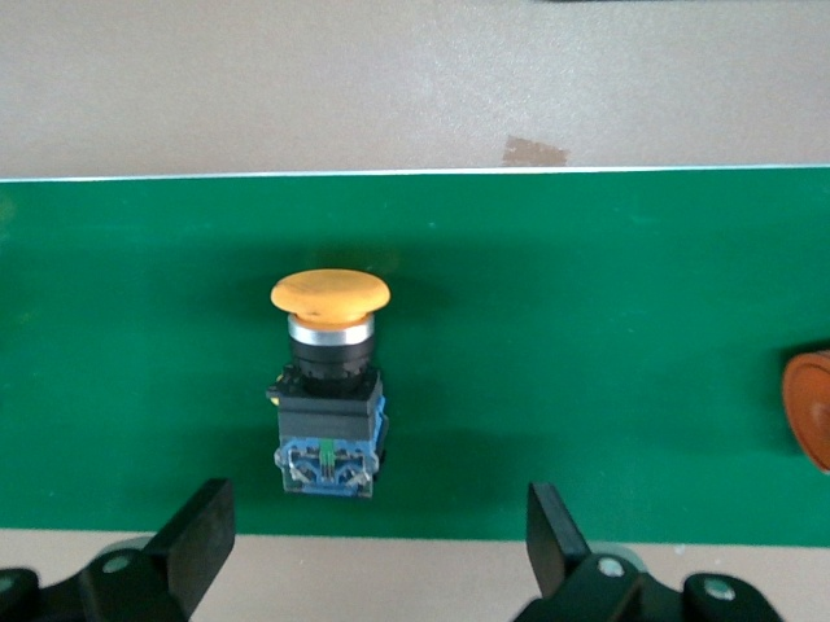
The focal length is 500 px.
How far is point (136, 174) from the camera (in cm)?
24.7
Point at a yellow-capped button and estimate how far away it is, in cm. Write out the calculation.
Pixel: (327, 298)
Endpoints: (271, 299), (389, 299)
Span in the image = 389 - 271 = 118 px
Real span: about 3.9 cm
Distance = focal length * real span / span in the image = 500 * 3.9 / 118 = 16.5 cm
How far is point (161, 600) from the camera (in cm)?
9.1
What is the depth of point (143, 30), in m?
0.23
